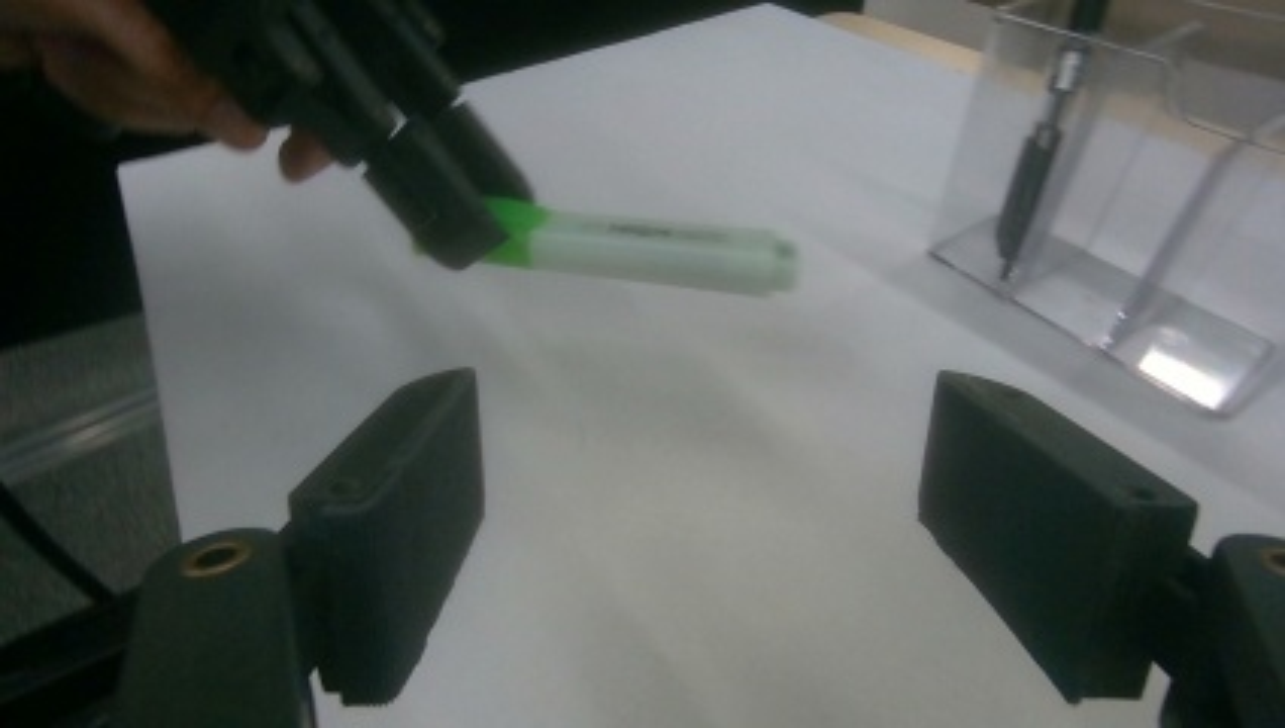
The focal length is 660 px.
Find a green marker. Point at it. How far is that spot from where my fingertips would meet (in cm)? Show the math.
Where the fingertips would meet: pixel (693, 402), depth ~ 11.2 cm
Green marker: pixel (692, 256), depth ~ 20.4 cm
Ahead = object depth - fingertip depth = 20.4 - 11.2 = 9.2 cm
Right of the fingertips ~ 0.7 cm
Down from the fingertips ~ -4.0 cm
Total distance = sqrt(ahead**2 + right**2 + down**2) = sqrt(9.2**2 + 0.7**2 + (-4.0)**2) = 10.1 cm
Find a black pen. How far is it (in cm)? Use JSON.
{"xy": [1041, 144], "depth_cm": 23.3}
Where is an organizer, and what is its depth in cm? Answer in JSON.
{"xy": [1131, 244], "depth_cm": 22.1}
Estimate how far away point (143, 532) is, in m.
1.014
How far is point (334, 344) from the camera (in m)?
0.267
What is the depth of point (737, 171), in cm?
35.9
